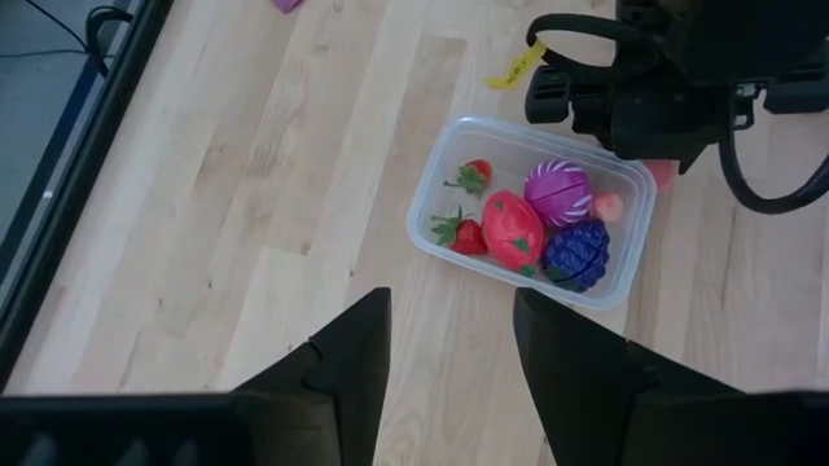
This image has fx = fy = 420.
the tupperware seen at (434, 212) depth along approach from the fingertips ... 27.2 cm
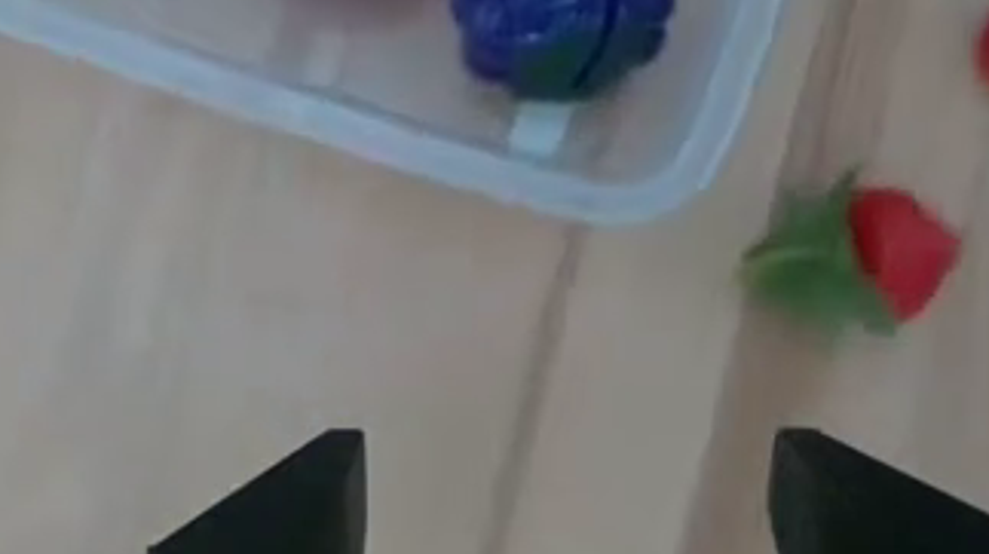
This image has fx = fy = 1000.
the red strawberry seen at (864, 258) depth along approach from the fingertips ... 11.7 cm
